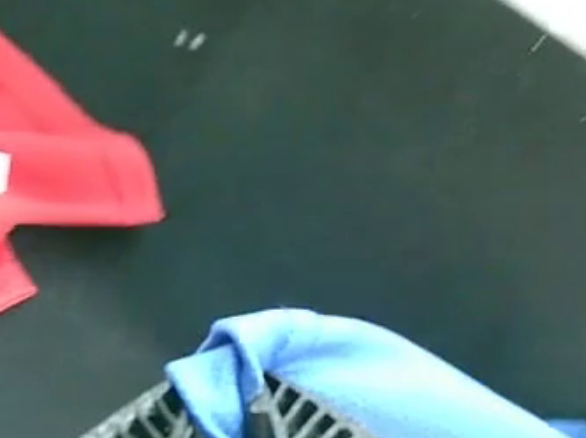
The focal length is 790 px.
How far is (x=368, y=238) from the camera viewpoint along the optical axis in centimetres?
44.9

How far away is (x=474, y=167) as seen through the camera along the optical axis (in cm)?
47.1

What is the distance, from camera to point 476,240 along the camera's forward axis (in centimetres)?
44.4

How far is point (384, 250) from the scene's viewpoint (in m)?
0.44

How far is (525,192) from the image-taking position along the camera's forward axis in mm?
458

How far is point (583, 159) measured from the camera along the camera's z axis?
0.47m

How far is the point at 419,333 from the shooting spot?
416 mm

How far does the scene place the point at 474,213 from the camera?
0.45m

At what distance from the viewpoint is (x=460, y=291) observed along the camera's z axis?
42.7 cm
